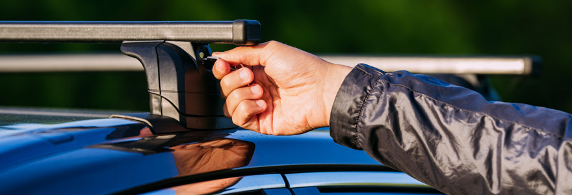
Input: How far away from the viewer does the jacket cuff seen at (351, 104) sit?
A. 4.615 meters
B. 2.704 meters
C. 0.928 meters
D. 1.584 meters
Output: C. 0.928 meters
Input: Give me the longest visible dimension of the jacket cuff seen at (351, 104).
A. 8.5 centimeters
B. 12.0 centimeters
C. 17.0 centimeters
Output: A. 8.5 centimeters
